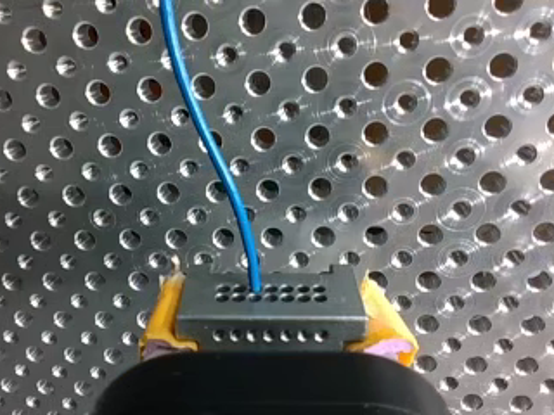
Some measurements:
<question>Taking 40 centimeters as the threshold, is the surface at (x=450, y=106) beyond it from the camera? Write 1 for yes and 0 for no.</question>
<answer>0</answer>
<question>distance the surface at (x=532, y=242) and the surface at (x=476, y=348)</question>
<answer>around 5.1 centimeters</answer>
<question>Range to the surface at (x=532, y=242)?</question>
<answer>around 19.5 centimeters</answer>
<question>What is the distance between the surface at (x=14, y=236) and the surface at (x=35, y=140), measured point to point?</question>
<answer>around 4.6 centimeters</answer>
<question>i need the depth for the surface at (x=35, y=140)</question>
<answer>around 20.3 centimeters</answer>
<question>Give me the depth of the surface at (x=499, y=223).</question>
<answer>around 19.4 centimeters</answer>
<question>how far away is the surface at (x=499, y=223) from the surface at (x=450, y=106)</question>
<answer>around 4.8 centimeters</answer>
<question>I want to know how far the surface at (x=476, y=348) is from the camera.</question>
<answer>around 21.5 centimeters</answer>
